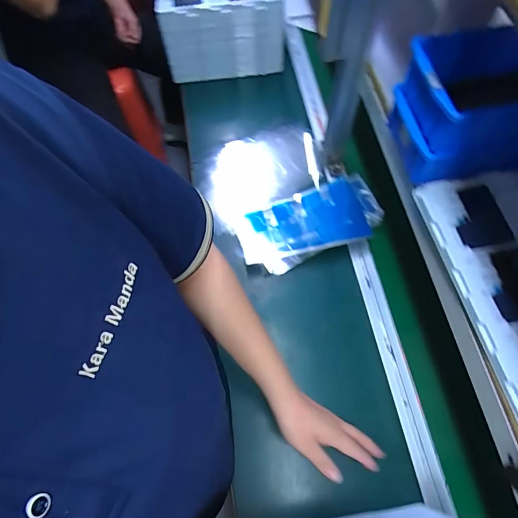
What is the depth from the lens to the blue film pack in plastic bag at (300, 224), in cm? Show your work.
Opposite edges: (243, 253), (374, 198)
True size across the line of sight: about 29.0 cm
Apparent size = sqrt((374 - 243)^2 + (253 - 198)^2) = 142 px
Focal length: about 360 px
Depth = focal length * true size / apparent size = 360 * 29.0 / 142 = 73.5 cm
